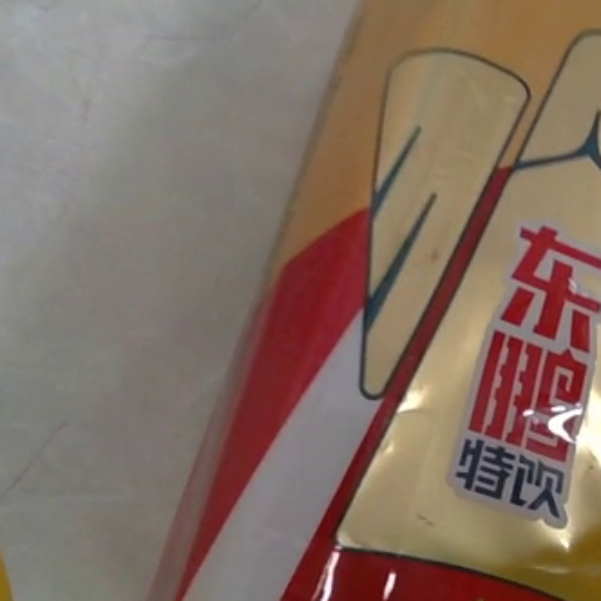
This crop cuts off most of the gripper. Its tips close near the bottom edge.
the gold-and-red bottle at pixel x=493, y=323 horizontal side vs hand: Right
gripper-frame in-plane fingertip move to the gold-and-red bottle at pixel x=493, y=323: 1.7 cm to the right, 3.0 cm up
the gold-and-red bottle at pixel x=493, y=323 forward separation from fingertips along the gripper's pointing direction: 1.4 cm
